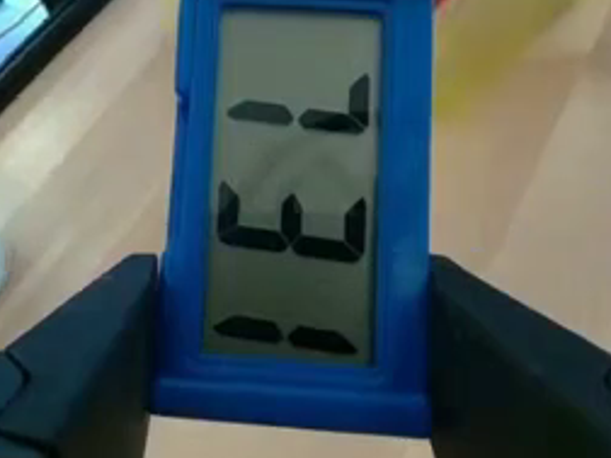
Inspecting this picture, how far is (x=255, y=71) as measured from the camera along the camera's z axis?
103 mm

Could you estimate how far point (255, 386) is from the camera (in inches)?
3.84

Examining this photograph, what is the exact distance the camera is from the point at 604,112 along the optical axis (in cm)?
38.3

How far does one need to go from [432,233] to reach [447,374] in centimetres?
27.6

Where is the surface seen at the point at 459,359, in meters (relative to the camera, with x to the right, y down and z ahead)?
(0.016, 0.014, 0.089)

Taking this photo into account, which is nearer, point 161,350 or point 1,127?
point 161,350

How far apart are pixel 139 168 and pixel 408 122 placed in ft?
1.241

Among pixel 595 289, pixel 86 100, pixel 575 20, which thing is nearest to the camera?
pixel 595 289

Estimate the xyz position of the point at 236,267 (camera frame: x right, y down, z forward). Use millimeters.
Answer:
(-9, 5, 102)

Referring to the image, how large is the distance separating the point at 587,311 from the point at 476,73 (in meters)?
0.140

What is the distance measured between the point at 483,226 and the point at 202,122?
274 millimetres

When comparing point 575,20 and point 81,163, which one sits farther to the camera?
point 81,163

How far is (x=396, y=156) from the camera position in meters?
0.103

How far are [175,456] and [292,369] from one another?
0.803 feet

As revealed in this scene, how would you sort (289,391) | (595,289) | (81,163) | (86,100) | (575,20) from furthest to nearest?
(86,100), (81,163), (575,20), (595,289), (289,391)

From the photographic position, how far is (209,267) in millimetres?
102

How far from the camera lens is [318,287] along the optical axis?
0.333 feet

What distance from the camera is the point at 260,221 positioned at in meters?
0.102

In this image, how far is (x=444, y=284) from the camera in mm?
99

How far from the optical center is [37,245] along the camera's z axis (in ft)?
1.456

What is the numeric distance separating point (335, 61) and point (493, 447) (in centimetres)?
5.0

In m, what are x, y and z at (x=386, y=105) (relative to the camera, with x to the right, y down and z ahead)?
(0.010, -0.016, 0.103)

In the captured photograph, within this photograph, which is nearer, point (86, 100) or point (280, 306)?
point (280, 306)
